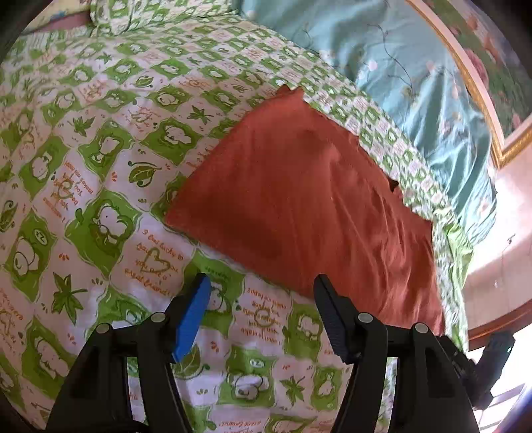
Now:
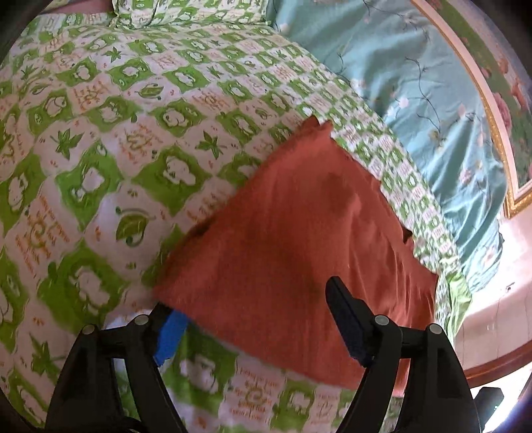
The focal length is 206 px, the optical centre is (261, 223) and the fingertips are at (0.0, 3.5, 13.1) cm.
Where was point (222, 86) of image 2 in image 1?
[202, 71]
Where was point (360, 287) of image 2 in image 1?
[348, 223]
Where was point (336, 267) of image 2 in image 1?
[320, 205]
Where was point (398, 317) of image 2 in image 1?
[392, 256]
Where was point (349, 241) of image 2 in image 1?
[331, 184]
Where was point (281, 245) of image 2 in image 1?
[265, 186]
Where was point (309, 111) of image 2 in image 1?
[281, 82]
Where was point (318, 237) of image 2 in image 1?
[299, 180]
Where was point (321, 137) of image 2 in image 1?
[293, 100]
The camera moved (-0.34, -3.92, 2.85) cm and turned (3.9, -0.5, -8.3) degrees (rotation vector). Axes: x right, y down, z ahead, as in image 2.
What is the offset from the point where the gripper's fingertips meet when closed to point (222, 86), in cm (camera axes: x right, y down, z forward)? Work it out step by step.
Match in image 1: (202, 71)
Lens distortion: too large to triangulate
Depth ≈ 19.7 cm
Right of the camera ≈ -4.5 cm
Down from the camera ≈ -15.8 cm
From the fingertips = (right, down, depth) − fingertips = (-4.5, -15.8, 19.7) − (0.0, 3.5, 13.1) = (-4.5, -19.3, 6.6) cm
Between the fingers? no
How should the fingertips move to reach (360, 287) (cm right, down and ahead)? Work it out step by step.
Match in image 1: (348, 223)
Lens distortion: too large to triangulate
Depth ≈ 17.7 cm
Right of the camera ≈ 9.6 cm
Down from the camera ≈ 6.2 cm
From the fingertips = (right, down, depth) − fingertips = (9.6, 6.2, 17.7) − (0.0, 3.5, 13.1) = (9.6, 2.7, 4.6) cm
Between the fingers? no
